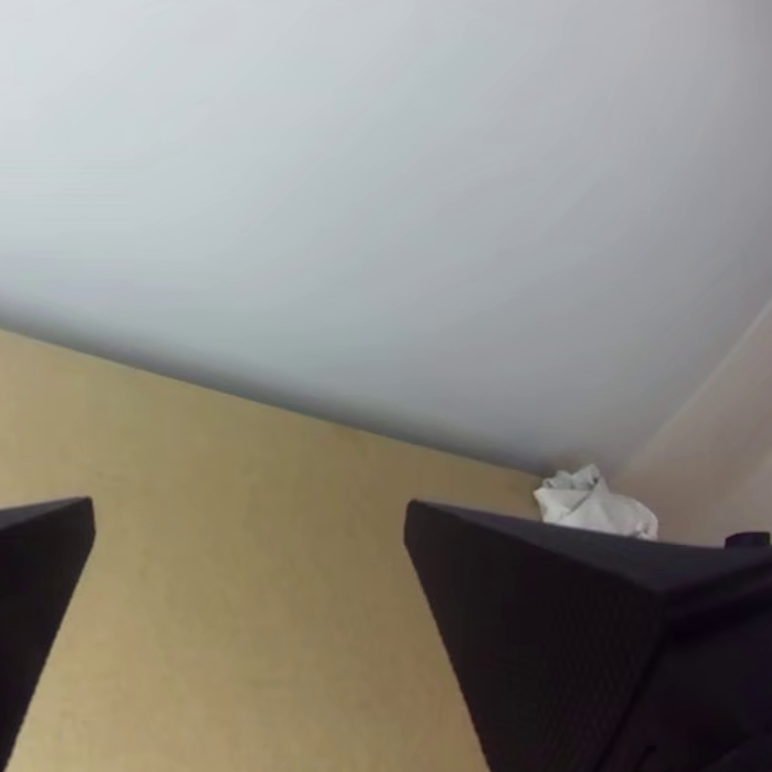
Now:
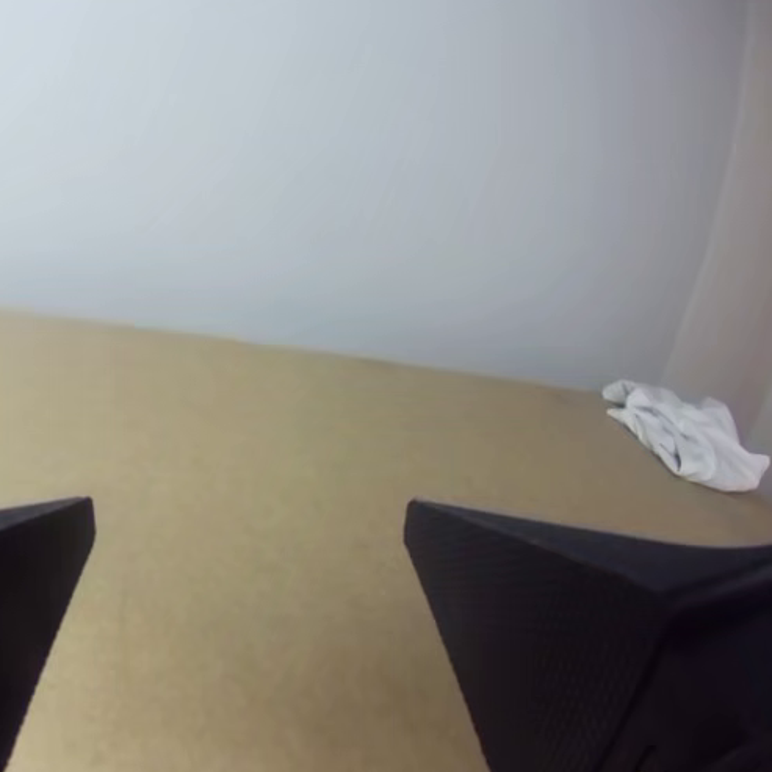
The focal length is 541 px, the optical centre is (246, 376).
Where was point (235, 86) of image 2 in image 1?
[286, 124]
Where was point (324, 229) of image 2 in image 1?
[340, 282]
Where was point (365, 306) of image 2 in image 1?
[360, 356]
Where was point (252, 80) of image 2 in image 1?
[306, 121]
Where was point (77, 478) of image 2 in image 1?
hidden
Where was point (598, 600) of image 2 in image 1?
on the gripper
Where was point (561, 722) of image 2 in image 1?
on the gripper
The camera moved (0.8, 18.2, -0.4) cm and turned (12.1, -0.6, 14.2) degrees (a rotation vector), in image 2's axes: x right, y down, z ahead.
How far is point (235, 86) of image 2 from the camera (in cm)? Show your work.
Same point in image 1: (286, 124)
Lens distortion: too large to triangulate
Estimated depth ≈ 55.4 cm
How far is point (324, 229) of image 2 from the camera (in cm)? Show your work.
Same point in image 1: (340, 282)
Lens distortion: small
Without the rotation = (340, 282) rotated by (-12.1, 0.6, -14.2) degrees = (332, 376)
Disparity in y = 376 − 229 = 147 px
Pixels from centre = 376 − 376 = 0 px
Depth = (focal length × move down − pixels from centre × move ahead) / disparity = (541 × 18.2 − 0 × (-0.4)) / 147 = (9846.2 − 0) / 147 = 9846.2 / 147 = 67.0 cm
